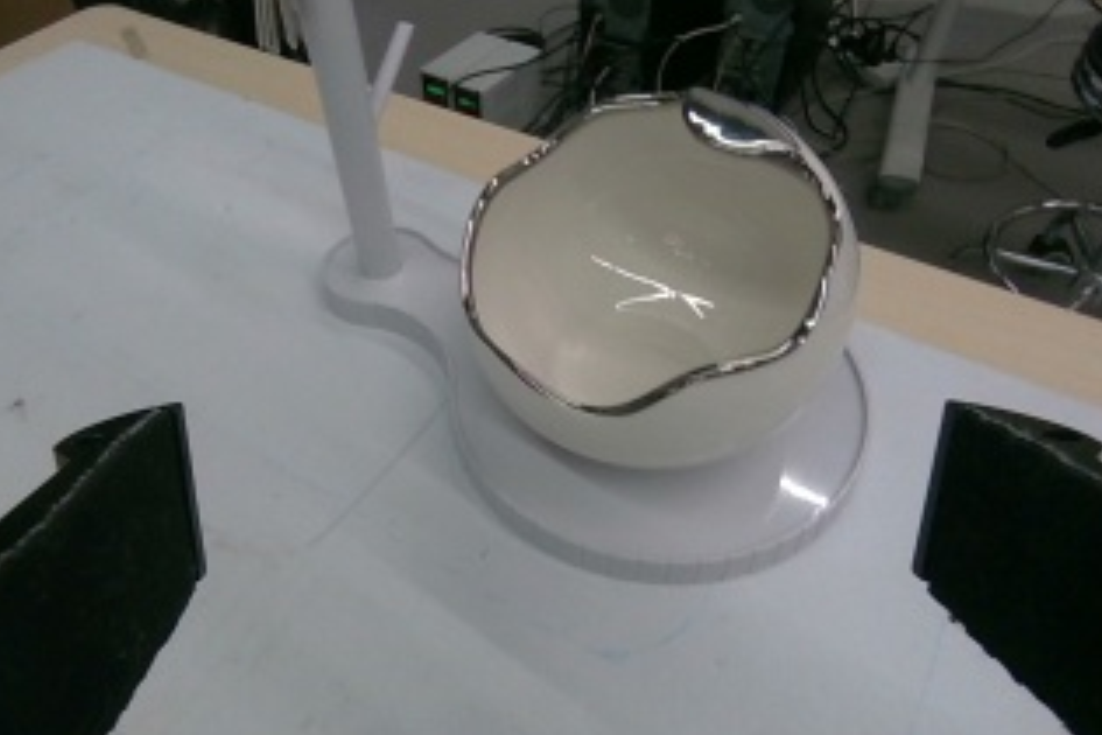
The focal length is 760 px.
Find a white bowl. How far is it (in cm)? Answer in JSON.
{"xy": [659, 253], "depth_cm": 30.6}
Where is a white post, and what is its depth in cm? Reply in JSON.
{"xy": [330, 19], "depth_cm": 27.3}
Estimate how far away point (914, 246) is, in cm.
131.6
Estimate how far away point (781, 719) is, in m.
0.238
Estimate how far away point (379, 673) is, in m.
0.255
